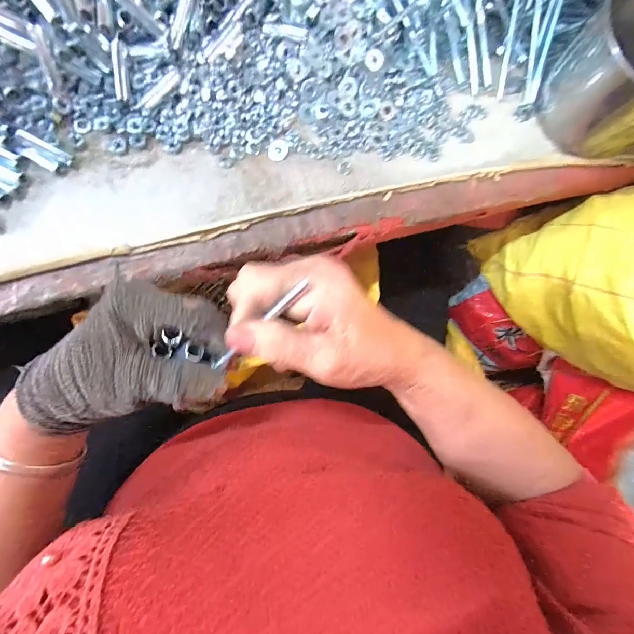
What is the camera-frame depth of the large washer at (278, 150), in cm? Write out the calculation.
Opposite edges: (278, 138), (278, 162)
Actual span parallel to the image plane ≈ 2.3 cm
Span in the image = 162 − 138 = 24 px
Focal length ≈ 340 px
Distance = focal length × actual span / span in the image = 340 × 2.3 / 24 = 32.6 cm
